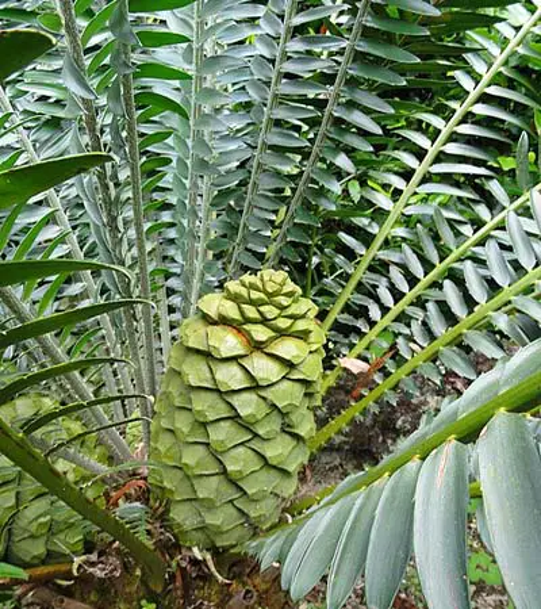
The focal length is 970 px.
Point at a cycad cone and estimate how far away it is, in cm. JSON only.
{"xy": [237, 409], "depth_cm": 126.4}
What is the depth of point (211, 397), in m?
1.269
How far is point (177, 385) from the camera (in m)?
1.293
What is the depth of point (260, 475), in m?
1.298
